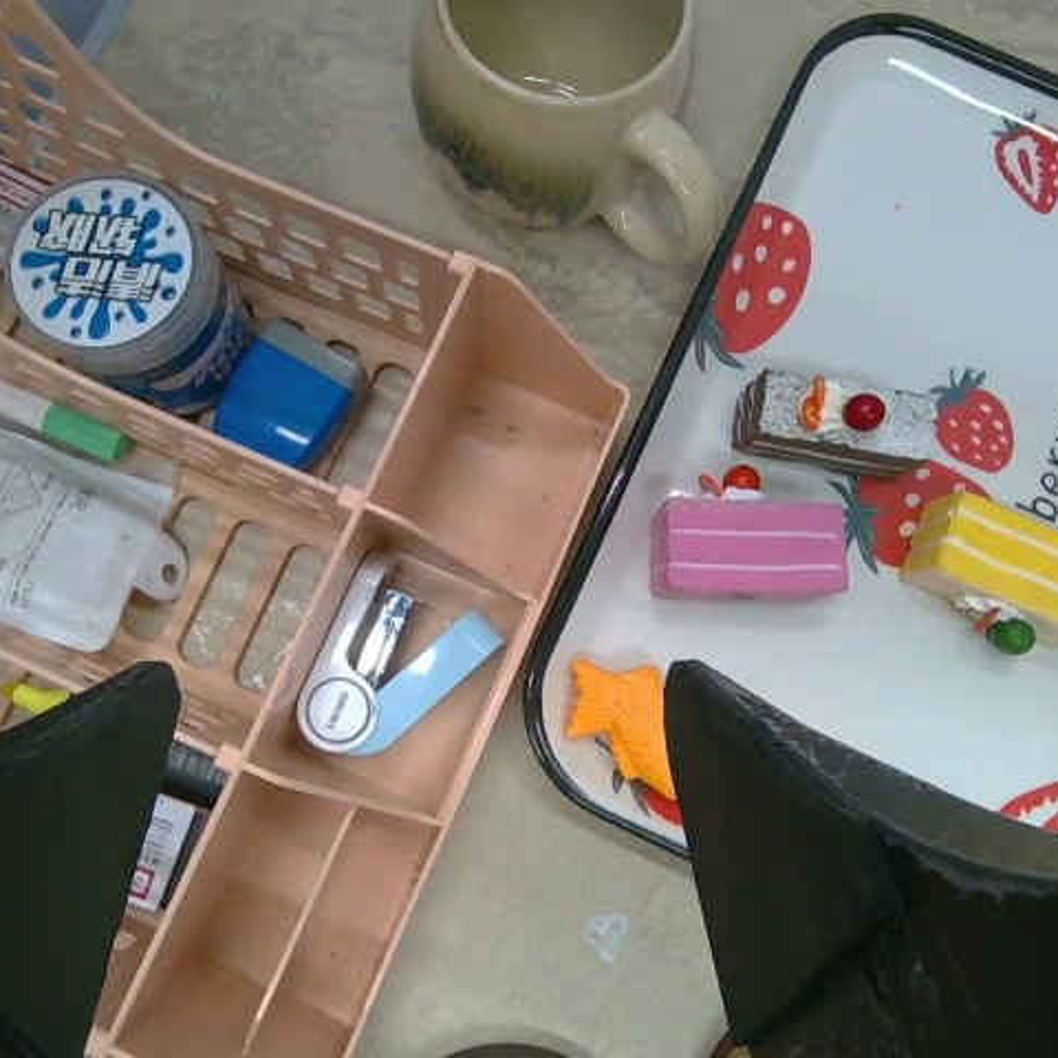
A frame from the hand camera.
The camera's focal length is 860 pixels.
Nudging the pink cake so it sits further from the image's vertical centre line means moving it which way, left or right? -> right
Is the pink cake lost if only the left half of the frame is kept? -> yes
